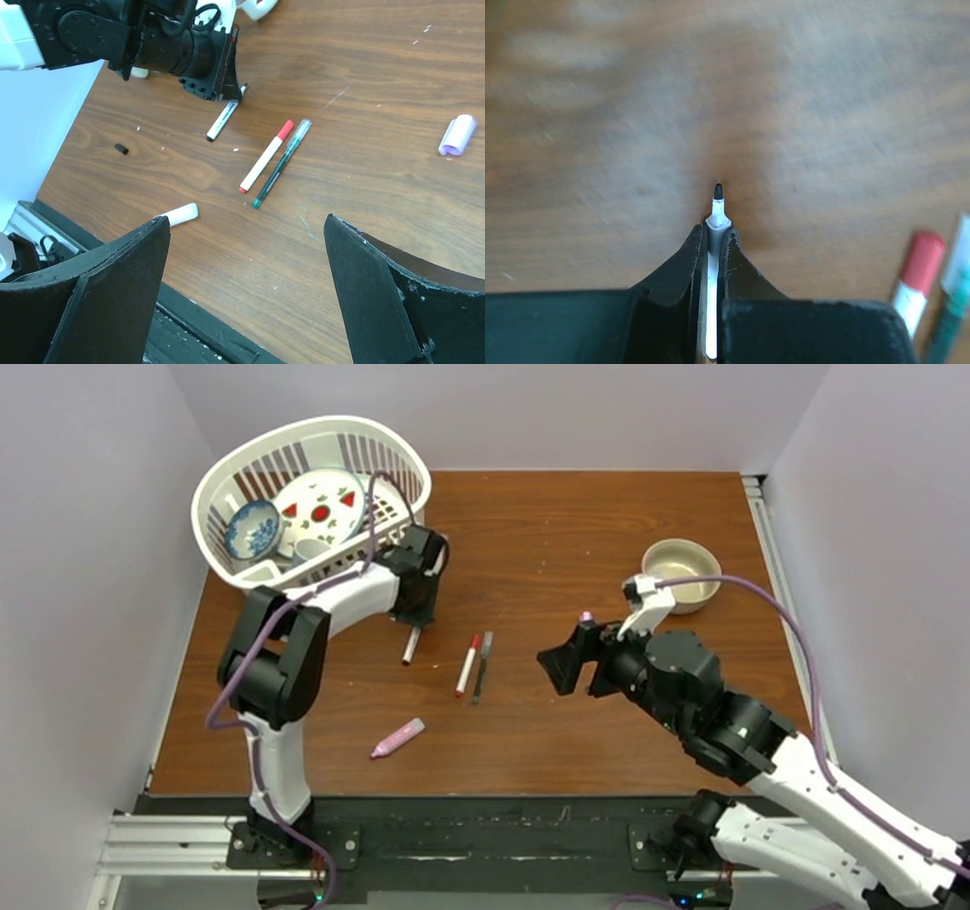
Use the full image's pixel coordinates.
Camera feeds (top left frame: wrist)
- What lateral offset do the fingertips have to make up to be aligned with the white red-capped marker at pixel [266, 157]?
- Right: 27 millimetres.
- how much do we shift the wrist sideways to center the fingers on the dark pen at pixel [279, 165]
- Right: 43 millimetres.
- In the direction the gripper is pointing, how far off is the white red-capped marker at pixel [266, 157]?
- 223 millimetres.
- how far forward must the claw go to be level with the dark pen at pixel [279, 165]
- 203 millimetres.
